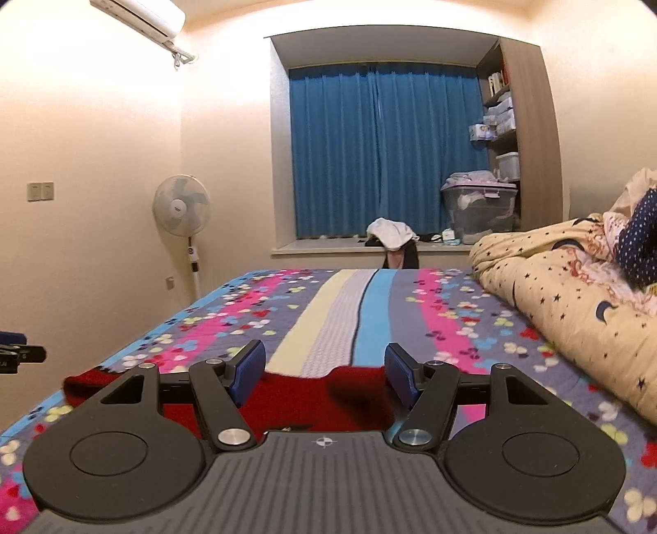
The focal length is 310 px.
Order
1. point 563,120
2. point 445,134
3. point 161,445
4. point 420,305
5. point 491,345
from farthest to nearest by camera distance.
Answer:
point 445,134
point 563,120
point 420,305
point 491,345
point 161,445

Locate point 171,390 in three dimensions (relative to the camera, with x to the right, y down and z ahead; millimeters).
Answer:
(-47, 35, 80)

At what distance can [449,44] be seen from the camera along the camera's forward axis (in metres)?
1.982

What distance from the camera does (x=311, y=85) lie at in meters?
2.576

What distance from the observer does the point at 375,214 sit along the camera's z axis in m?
2.715

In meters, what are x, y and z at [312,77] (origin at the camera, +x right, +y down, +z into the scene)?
(-0.130, -1.913, 2.552)

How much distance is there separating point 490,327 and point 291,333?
61.8 centimetres

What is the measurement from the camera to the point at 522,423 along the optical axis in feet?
0.177

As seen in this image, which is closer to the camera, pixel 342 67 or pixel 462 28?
pixel 462 28

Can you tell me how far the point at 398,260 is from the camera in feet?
6.921

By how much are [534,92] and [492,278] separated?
1.771 meters

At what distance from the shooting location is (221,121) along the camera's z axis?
213.2 centimetres

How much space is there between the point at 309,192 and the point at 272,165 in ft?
2.195

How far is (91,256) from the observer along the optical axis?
1380mm

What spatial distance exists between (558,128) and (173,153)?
120.38 inches

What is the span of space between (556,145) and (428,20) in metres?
1.403

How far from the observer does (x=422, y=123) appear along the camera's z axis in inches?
97.88

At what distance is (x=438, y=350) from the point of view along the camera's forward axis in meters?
0.743

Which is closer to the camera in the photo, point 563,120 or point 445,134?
point 563,120

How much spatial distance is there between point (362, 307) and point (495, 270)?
0.581m

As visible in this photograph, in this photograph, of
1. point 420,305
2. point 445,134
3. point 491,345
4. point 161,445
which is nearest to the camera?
point 161,445

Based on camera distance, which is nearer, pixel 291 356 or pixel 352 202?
pixel 291 356

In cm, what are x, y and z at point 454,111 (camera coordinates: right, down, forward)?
(120.0, -153.3, 241.6)
